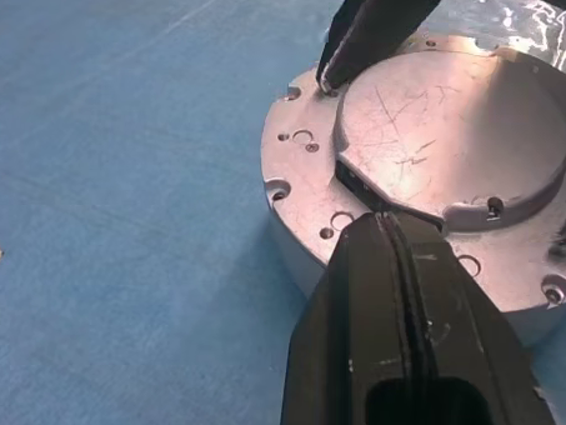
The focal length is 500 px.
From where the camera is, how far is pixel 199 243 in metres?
0.161

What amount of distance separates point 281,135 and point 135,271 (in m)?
0.065

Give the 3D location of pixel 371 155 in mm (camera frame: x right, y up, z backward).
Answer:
(20, 13, -112)

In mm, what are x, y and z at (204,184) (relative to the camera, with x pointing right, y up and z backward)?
(-27, 10, -178)

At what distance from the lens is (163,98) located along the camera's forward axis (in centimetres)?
21.5

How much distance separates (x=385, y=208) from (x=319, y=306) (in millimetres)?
42

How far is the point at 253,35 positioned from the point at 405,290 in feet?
0.653

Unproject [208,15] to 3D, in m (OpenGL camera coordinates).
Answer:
(-0.039, 0.103, -0.258)

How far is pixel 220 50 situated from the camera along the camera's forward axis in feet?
0.771

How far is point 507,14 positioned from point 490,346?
0.220m

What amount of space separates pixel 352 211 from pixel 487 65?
0.182 ft

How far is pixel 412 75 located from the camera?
0.409 ft

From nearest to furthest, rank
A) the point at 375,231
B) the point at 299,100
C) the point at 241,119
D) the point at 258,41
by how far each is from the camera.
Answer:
1. the point at 375,231
2. the point at 299,100
3. the point at 241,119
4. the point at 258,41

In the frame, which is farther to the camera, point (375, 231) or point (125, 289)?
point (125, 289)

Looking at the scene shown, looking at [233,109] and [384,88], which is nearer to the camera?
[384,88]

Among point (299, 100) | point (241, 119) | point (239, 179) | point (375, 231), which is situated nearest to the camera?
point (375, 231)

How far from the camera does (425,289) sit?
0.229 feet

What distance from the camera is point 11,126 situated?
0.214 meters

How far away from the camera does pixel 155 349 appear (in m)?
0.139

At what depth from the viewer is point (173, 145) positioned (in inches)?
7.63

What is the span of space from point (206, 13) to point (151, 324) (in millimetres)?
179

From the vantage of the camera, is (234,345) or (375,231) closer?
(375,231)

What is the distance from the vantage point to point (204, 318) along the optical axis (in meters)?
0.144
